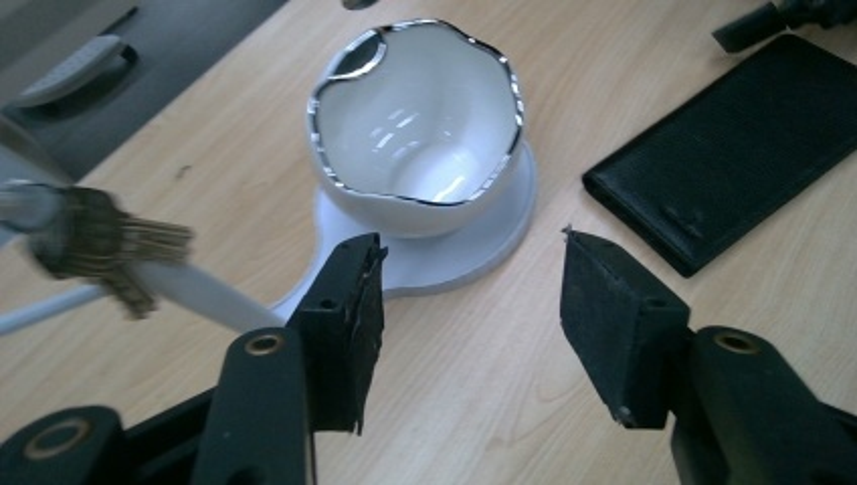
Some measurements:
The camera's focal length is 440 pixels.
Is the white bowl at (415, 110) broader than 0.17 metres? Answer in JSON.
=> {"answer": false}
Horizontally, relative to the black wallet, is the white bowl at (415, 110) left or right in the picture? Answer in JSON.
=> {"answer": "left"}
